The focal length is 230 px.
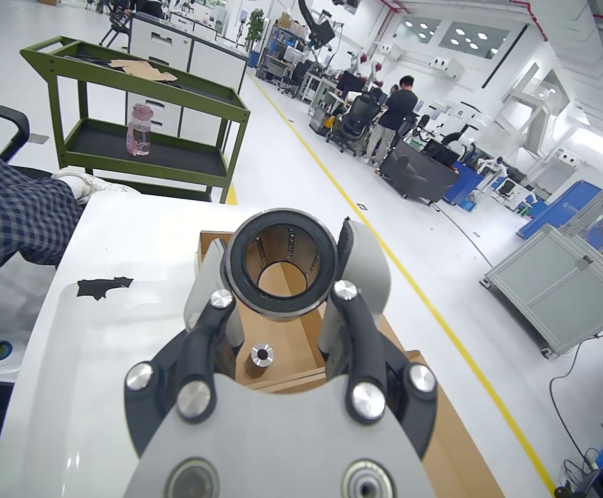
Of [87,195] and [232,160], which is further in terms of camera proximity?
[232,160]

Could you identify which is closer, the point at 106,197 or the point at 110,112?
the point at 106,197

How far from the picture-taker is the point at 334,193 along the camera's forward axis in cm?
243.6

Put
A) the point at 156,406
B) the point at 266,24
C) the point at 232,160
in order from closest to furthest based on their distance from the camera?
the point at 156,406 → the point at 232,160 → the point at 266,24

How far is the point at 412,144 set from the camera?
356.4 cm

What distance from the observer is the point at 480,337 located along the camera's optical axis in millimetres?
1692

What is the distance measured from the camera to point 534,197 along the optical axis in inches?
187.42

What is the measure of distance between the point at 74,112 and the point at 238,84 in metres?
1.38

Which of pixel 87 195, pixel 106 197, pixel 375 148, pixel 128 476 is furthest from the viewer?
pixel 375 148

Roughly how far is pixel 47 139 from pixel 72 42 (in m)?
1.03

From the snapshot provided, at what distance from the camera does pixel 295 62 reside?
4.88 meters

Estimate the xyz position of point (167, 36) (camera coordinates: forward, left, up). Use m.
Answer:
(1.238, 0.811, 1.286)

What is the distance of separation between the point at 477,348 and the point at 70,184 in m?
2.27

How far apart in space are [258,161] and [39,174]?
6.039ft

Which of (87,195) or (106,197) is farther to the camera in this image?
(87,195)

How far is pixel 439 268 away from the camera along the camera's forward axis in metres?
2.20

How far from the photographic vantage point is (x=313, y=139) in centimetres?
359.2

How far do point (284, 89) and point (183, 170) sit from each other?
5525 mm

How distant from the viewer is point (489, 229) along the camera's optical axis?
3794mm

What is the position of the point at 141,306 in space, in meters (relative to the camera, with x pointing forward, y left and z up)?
(0.366, 0.263, -0.094)

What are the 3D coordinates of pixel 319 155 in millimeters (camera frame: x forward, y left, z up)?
(3127, -230, 1280)

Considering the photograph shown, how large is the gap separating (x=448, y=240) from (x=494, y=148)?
7.220 ft

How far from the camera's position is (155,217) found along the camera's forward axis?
1.802ft
